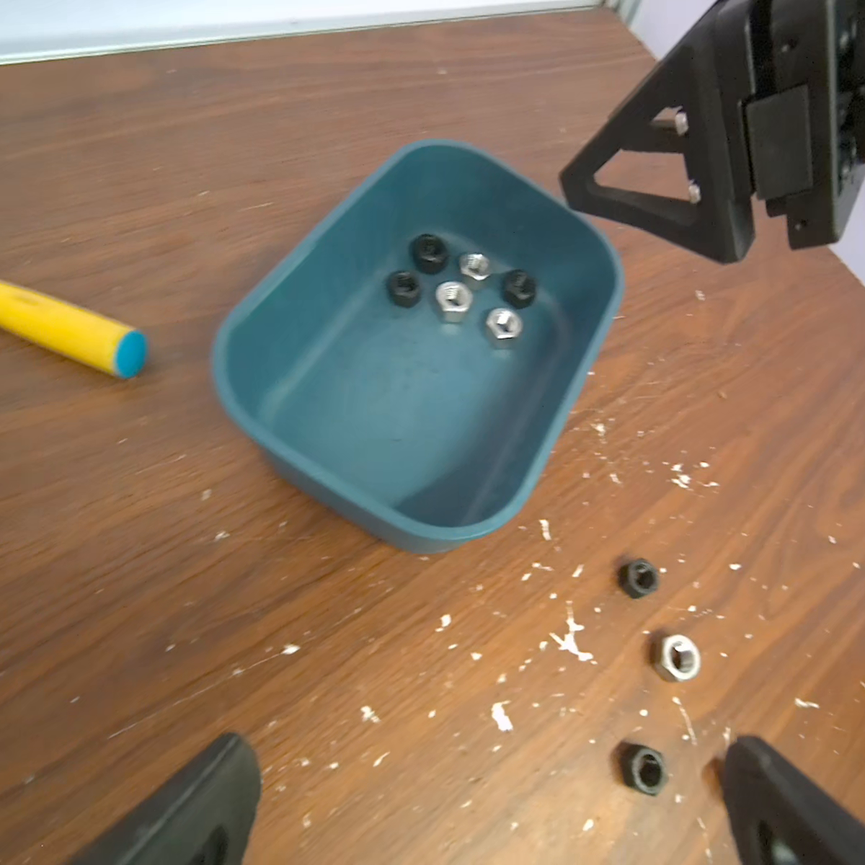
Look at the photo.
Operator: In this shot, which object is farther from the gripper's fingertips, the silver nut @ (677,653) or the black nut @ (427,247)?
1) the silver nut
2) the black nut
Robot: 2) the black nut
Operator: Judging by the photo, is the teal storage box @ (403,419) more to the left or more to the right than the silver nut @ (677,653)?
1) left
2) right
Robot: 1) left
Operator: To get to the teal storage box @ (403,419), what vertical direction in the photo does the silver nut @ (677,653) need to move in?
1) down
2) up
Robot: 2) up
